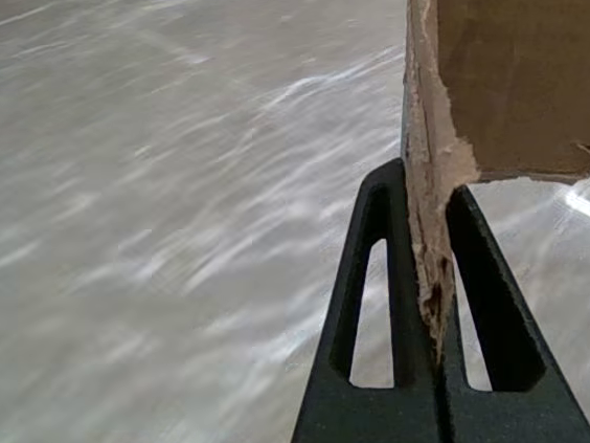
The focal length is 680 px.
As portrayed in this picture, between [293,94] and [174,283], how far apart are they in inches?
4.81

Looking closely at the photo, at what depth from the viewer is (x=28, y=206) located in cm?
29.7

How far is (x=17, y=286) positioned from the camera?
25.6 centimetres

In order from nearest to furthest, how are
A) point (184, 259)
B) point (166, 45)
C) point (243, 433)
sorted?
point (243, 433) < point (184, 259) < point (166, 45)

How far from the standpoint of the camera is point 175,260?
9.63 inches

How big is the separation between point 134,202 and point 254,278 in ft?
0.258

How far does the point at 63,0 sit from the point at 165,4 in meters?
0.083

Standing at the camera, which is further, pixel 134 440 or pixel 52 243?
pixel 52 243

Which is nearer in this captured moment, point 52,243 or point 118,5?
point 52,243

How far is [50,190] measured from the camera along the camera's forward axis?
0.303 m

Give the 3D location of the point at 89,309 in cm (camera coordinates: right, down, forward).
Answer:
(-6.9, 3.0, 23.5)

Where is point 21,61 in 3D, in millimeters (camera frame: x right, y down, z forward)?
(-163, -96, 419)

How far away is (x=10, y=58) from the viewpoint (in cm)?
42.3

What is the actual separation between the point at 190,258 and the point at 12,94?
20.6 centimetres

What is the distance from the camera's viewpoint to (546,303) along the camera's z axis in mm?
186

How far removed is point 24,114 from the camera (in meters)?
0.366

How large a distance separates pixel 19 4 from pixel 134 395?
355mm

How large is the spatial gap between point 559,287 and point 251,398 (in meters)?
0.092

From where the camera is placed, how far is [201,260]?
24.1 cm

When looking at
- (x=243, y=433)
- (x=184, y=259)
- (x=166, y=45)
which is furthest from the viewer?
(x=166, y=45)

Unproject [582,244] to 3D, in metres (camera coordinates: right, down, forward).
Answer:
(0.087, 0.007, 0.199)

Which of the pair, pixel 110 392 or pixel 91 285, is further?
pixel 91 285

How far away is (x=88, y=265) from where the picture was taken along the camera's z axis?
25.5 centimetres
